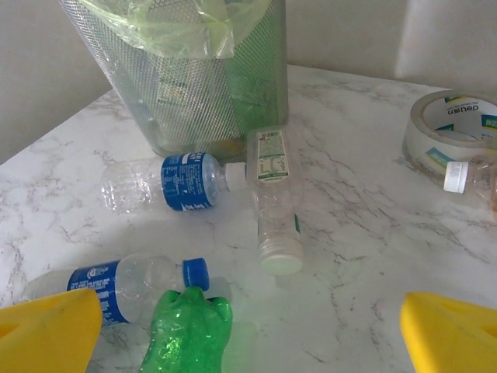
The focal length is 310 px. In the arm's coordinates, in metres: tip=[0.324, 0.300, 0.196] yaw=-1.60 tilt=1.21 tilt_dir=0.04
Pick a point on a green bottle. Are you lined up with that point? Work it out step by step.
Green bottle: pixel (186, 338)
Going straight down, the gripper lands: below the image
Gap right in the image ≈ -0.067 m
Gap up in the image ≈ 0.035 m
Image right, in the arm's axes = (cos(yaw), sin(yaw)) = (cos(-1.60), sin(-1.60)) = (-0.029, -1.000)
Image up, in the arm's axes = (-sin(yaw), cos(yaw)) = (1.000, -0.029)
Move = gap right × image right + gap up × image up = -0.067 × (-0.029, -1.000) + 0.035 × (1.000, -0.029) = (0.037, 0.066) m
Goal = tip + move = (0.324, 0.300) + (0.037, 0.066) = (0.361, 0.366) m
Distance to move = √(0.037² + 0.066²) = 0.076 m
Lined up (within 0.02 m)? 0.076 ≥ 0.02, so no
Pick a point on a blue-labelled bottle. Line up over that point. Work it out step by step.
Blue-labelled bottle: pixel (128, 280)
Going straight down, the gripper lands: below the image
Gap right in the image ≈ -0.124 m
Gap up in the image ≈ 0.082 m
Image right, in the arm's axes = (cos(yaw), sin(yaw)) = (cos(-1.60), sin(-1.60)) = (-0.029, -1.000)
Image up, in the arm's axes = (-sin(yaw), cos(yaw)) = (1.000, -0.029)
Move = gap right × image right + gap up × image up = -0.124 × (-0.029, -1.000) + 0.082 × (1.000, -0.029) = (0.086, 0.122) m
Goal = tip + move = (0.324, 0.300) + (0.086, 0.122) = (0.410, 0.422) m
Distance to move = √(0.086² + 0.122²) = 0.149 m
Lined up before moving (within 0.02 m)? 0.149 ≥ 0.02, so no
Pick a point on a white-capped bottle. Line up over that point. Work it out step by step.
White-capped bottle: pixel (175, 180)
Going straight down, the gripper lands: below the image
Gap right in the image ≈ -0.102 m
Gap up in the image ≈ 0.190 m
Image right, in the arm's axes = (cos(yaw), sin(yaw)) = (cos(-1.60), sin(-1.60)) = (-0.029, -1.000)
Image up, in the arm's axes = (-sin(yaw), cos(yaw)) = (1.000, -0.029)
Move = gap right × image right + gap up × image up = -0.102 × (-0.029, -1.000) + 0.190 × (1.000, -0.029) = (0.193, 0.096) m
Goal = tip + move = (0.324, 0.300) + (0.193, 0.096) = (0.517, 0.396) m
Distance to move = √(0.193² + 0.096²) = 0.216 m
Lined up before moving (within 0.02 m)? 0.216 ≥ 0.02, so no
